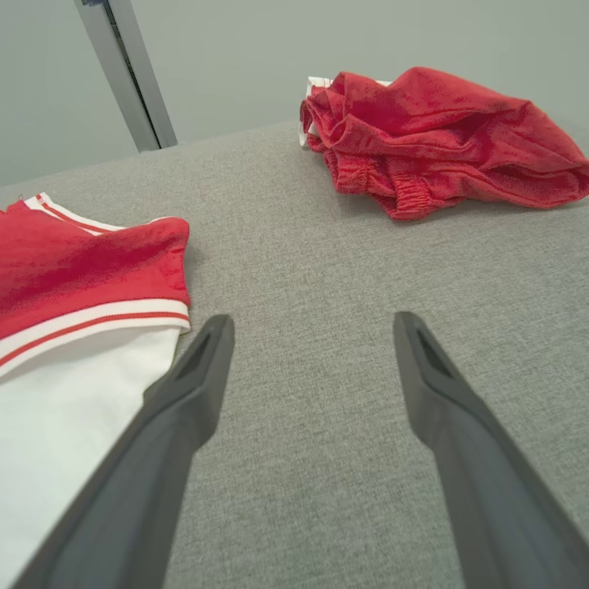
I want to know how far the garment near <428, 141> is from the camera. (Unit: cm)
22.8
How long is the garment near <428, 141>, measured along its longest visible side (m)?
0.159
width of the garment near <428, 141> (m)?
0.074
